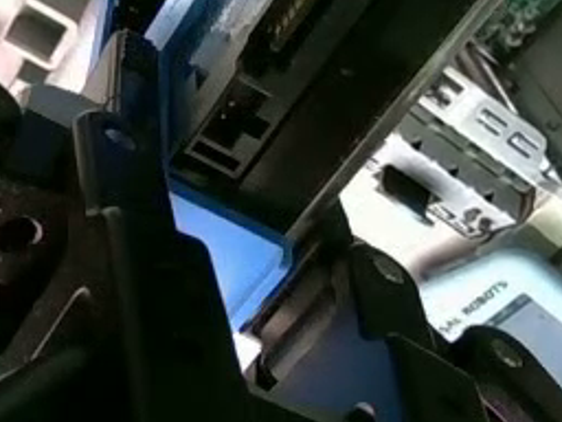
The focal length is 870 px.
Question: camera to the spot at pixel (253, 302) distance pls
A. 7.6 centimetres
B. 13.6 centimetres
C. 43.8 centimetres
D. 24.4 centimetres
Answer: B

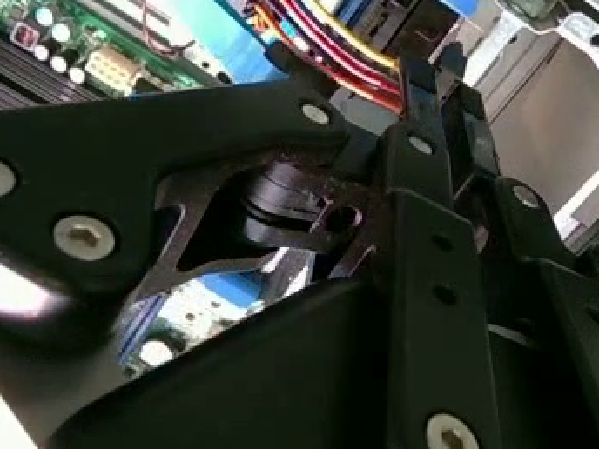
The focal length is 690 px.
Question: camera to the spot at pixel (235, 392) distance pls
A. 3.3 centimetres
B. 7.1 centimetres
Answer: B

